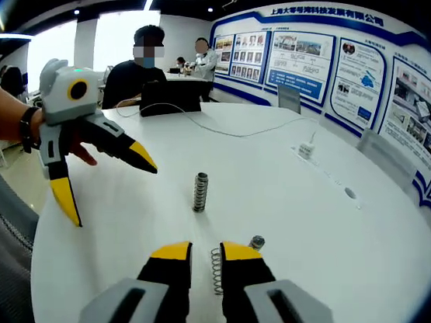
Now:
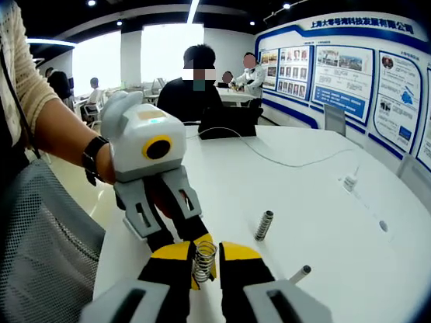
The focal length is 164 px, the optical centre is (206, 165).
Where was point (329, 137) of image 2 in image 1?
[281, 111]
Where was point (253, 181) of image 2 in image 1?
[193, 151]
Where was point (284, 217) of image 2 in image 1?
[225, 184]
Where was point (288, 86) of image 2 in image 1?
[242, 70]
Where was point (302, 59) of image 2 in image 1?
[258, 44]
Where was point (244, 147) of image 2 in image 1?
[187, 122]
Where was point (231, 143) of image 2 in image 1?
[174, 118]
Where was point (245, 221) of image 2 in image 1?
[182, 192]
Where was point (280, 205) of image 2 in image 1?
[222, 172]
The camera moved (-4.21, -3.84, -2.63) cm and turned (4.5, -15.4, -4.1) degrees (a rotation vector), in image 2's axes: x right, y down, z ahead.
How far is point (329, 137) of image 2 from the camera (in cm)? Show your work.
Match in image 1: (281, 111)
Lens distortion: too large to triangulate
Estimated depth ≈ 73.5 cm
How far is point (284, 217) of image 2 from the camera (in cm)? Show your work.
Match in image 1: (225, 184)
Lens distortion: too large to triangulate
Estimated depth ≈ 26.9 cm
